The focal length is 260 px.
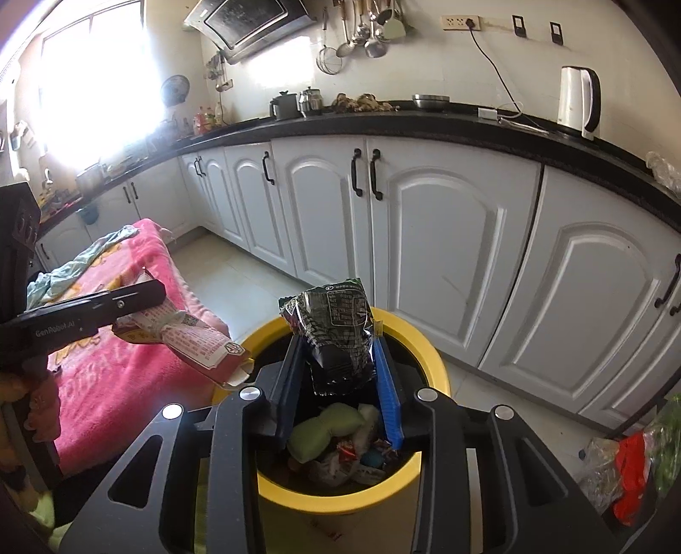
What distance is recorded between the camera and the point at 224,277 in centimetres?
138.3

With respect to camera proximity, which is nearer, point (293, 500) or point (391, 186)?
point (293, 500)

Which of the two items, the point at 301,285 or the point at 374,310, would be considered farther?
the point at 301,285

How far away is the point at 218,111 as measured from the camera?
166.5 cm

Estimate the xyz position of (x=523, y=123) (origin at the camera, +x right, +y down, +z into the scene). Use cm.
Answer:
(55.4, -46.8, 52.6)

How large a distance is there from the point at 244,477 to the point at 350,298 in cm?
10.7

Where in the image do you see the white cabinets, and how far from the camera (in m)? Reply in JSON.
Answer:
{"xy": [446, 239], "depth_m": 0.548}

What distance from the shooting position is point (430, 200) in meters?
0.526

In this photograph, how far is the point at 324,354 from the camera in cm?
11.9

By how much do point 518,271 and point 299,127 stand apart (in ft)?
2.175

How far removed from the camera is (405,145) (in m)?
0.489

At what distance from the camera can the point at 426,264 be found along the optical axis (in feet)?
2.058

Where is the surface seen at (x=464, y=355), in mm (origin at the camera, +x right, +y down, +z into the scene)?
(374, 222, 687)

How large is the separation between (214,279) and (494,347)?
1.388 m

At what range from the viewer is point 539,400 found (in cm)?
57.7

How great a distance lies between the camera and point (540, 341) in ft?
1.572

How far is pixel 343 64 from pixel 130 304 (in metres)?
1.349

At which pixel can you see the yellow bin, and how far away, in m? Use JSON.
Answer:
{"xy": [430, 357], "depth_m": 0.282}

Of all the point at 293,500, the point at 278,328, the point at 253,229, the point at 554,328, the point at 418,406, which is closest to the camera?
the point at 418,406
